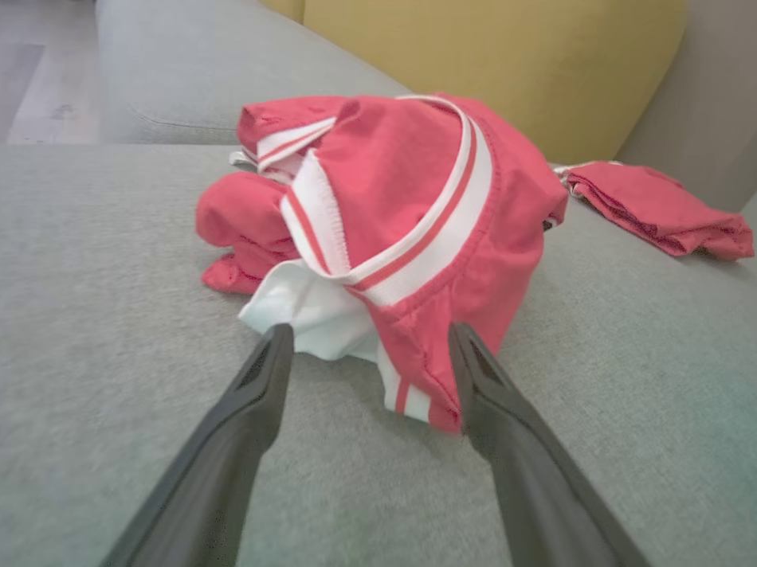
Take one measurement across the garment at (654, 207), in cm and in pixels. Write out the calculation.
Physical size: about 18.2 cm
Endpoints: (577, 165), (745, 257)
Size in pixels = sqrt((745 - 577)^2 + (257 - 165)^2) = 192 px
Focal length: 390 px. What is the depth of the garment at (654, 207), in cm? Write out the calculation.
Depth = focal length * physical size / size in pixels = 390 * 18.2 / 192 = 37.0 cm
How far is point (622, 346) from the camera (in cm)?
21.9
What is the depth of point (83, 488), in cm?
10.6
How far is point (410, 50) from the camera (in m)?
0.854
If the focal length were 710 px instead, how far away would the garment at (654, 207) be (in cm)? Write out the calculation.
Depth = focal length * physical size / size in pixels = 710 * 18.2 / 192 = 67.3 cm
